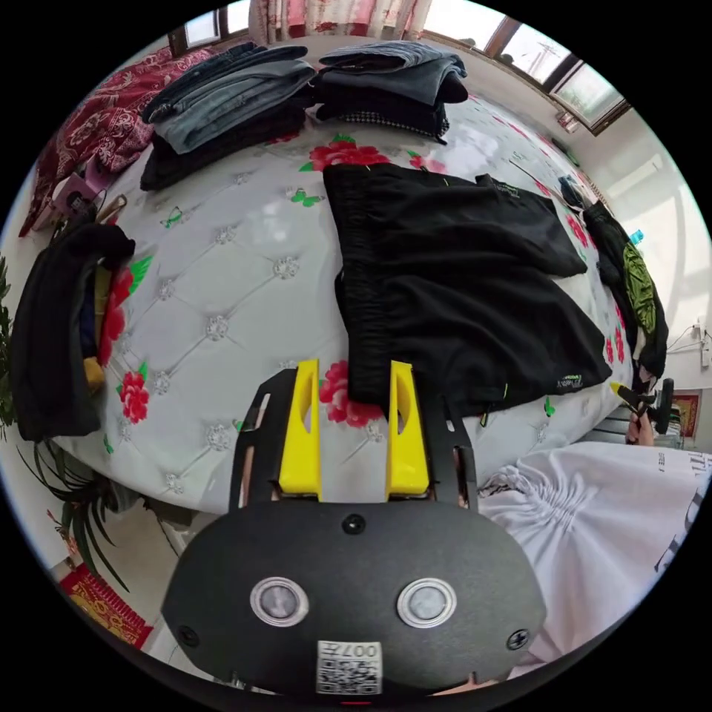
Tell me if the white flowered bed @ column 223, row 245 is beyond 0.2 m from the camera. Yes
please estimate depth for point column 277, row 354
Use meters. 0.352 m
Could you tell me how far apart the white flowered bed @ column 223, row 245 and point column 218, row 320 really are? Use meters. 0.177 m
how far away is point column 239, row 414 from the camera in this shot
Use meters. 0.332 m
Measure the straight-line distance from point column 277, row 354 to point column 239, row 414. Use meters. 0.130 m
